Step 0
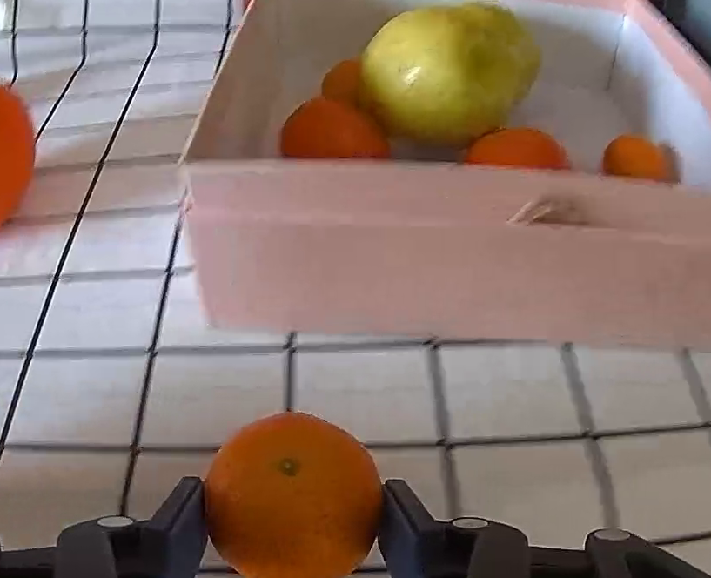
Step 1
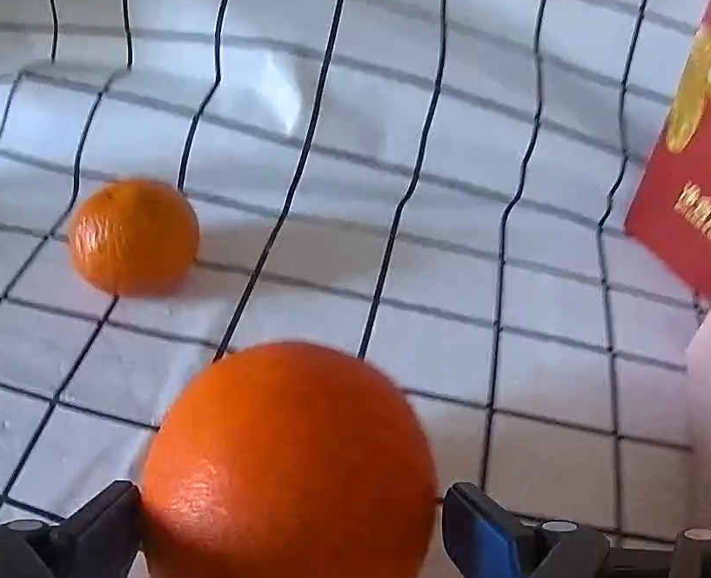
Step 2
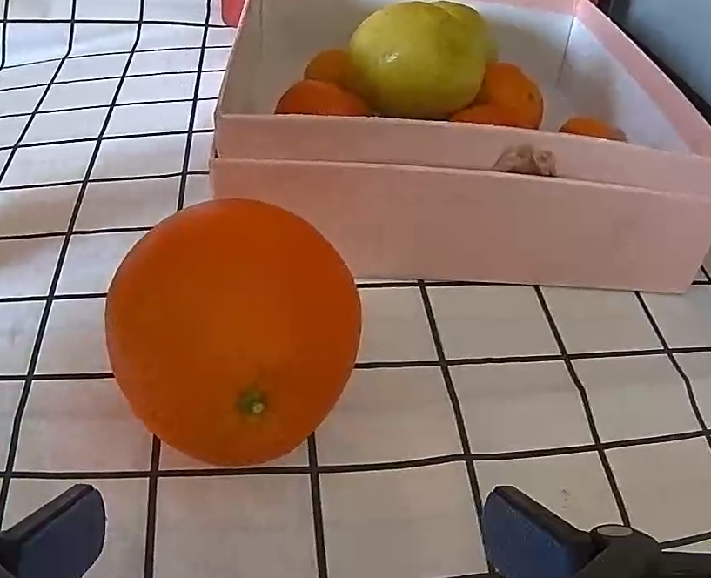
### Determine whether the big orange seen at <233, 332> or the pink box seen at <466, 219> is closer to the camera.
the big orange

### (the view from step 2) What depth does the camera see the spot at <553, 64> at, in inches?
15.1 inches

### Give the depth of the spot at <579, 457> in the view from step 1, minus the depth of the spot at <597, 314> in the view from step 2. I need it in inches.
-1.7 inches

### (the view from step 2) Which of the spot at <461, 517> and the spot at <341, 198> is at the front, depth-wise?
the spot at <461, 517>

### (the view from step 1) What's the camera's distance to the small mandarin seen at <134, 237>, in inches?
8.4 inches

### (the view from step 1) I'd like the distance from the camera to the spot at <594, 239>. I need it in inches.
11.3 inches

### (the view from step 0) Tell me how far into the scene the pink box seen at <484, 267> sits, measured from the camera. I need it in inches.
7.6 inches

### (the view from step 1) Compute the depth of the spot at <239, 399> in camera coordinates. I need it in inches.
4.5 inches

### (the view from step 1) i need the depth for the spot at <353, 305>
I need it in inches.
9.6 inches

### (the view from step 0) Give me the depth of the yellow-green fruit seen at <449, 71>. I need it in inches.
9.2 inches

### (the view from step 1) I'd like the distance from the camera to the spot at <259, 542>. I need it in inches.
4.0 inches

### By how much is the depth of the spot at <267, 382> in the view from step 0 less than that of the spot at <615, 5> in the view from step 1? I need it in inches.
2.5 inches

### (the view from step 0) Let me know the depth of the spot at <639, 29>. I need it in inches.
11.7 inches

